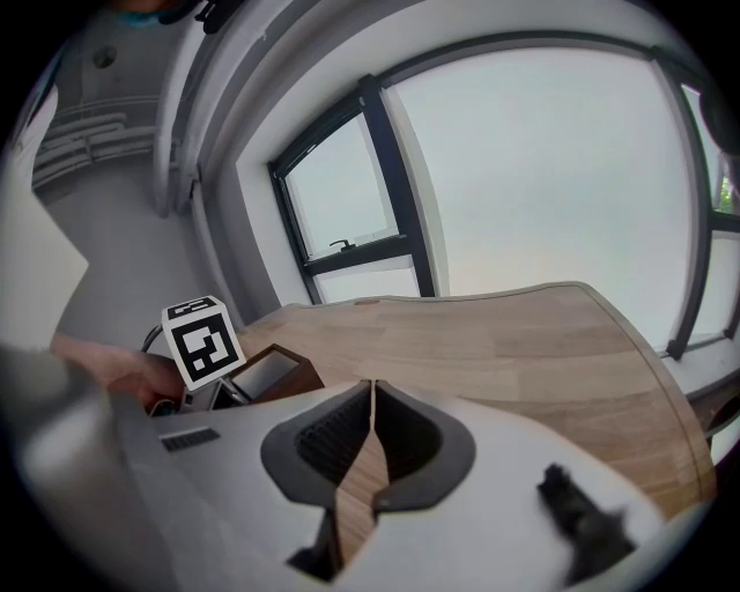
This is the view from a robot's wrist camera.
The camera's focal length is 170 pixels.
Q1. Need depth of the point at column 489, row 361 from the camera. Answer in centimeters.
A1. 22.8 centimeters.

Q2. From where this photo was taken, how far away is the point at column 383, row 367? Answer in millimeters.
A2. 296 millimeters.

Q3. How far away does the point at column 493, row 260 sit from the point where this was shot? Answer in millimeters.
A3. 720 millimeters.

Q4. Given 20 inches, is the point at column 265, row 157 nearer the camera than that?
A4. No.

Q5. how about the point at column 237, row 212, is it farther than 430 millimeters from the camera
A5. Yes.

